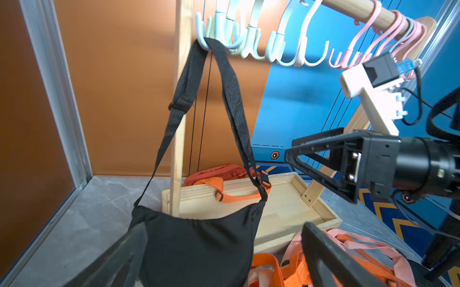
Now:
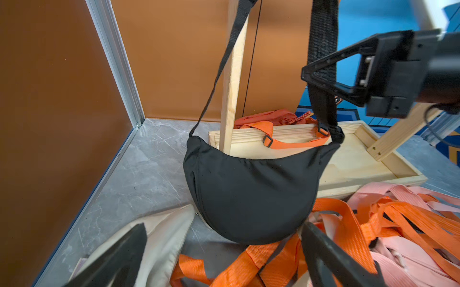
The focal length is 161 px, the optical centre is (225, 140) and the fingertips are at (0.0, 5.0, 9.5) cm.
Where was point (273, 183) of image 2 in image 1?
[218, 242]
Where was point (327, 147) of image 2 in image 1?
[256, 205]
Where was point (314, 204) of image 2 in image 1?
[252, 260]
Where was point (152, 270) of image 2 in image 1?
out of view
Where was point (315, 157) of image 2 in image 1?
[248, 214]
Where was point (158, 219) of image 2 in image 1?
out of view
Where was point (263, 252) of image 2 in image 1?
out of view
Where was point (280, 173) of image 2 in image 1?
[223, 232]
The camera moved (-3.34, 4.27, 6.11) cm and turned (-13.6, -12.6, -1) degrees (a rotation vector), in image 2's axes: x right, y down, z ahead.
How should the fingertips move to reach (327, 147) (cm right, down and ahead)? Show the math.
Same point in image 1: (256, 205)
Lens distortion: small
Without the rotation = (256, 205) rotated by (13.6, 12.6, 1) degrees = (291, 167)
Shift in x = 291 - 327 = -36 px
Pixels from centre = 291 - 225 = 66 px
Depth = (focal length × move right - pixels from centre × move ahead) / shift = (161 × (-3.34) - 66 × 6.11) / (-36) = (-537.74 - 403.26) / (-36) = -941 / (-36) = 26.1 cm
Right of the camera = (x - centre x) × depth / focal length = (327 - 225) × 26.1 / 161 = 16.5 cm
Down from the camera = (y - centre y) × depth / focal length = (147 - 140) × 26.1 / 161 = 1.1 cm
From the fingertips = (right, down, depth) - fingertips = (16.5, 1.1, 26.1) - (0.0, 5.0, 9.5) = (16.5, -3.9, 16.6) cm
Between the fingers? no
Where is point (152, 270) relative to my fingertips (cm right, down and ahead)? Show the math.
Same point in image 1: out of view, so can't triangulate
Depth ≈ 23.5 cm
Right of the camera ≈ -10.6 cm
Down from the camera ≈ 17.8 cm
From the fingertips = (right, down, depth) - fingertips = (-10.6, 17.8, 23.5) - (0.0, 5.0, 9.5) = (-10.6, 12.8, 14.0) cm
Between the fingers? no
